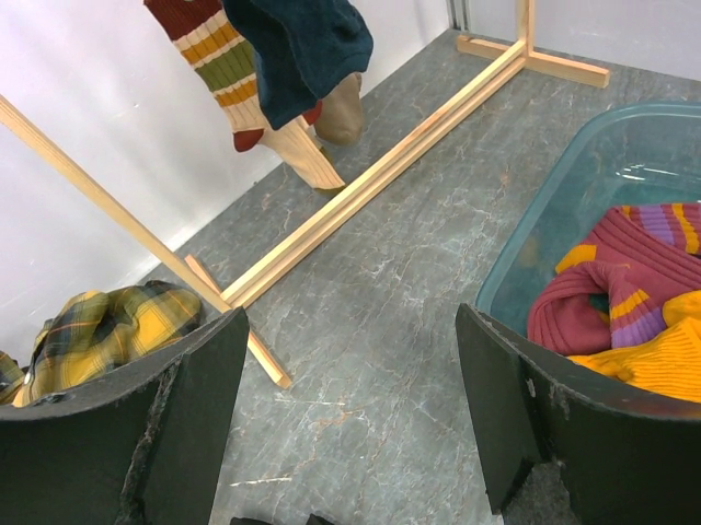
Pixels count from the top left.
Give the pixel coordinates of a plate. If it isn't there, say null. null
Where in the image do you see the hanging striped sock, and how far from the camera (in cm)? If it isn't there, say null. 213,60, 43 cm
